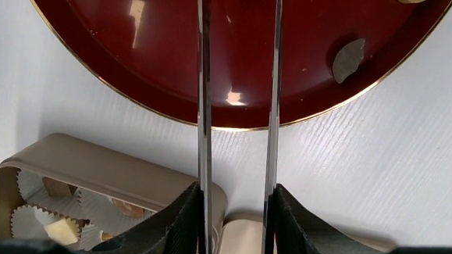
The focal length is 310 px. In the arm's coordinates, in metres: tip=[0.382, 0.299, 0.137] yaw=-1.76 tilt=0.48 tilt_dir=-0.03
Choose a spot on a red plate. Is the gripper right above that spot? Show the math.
Red plate: pixel (319, 9)
Spot straight below the gripper: (249, 127)
Error right in the picture ≈ 0.047 m
Error up in the picture ≈ 0.082 m
Picture right, in the arm's axes = (cos(yaw), sin(yaw)) = (cos(-1.76), sin(-1.76)) = (-0.188, -0.982)
Picture up, in the arm's axes = (-sin(yaw), cos(yaw)) = (0.982, -0.188)
Move = error right × picture right + error up × picture up = 0.047 × (-0.188, -0.982) + 0.082 × (0.982, -0.188) = (0.072, -0.062) m
Goal = tip + move = (0.382, 0.299) + (0.072, -0.062) = (0.454, 0.237) m
Distance to move = √(0.072² + (-0.062)²) = 0.095 m
Lined up (within 0.02 m)? 0.095 ≥ 0.02, so no
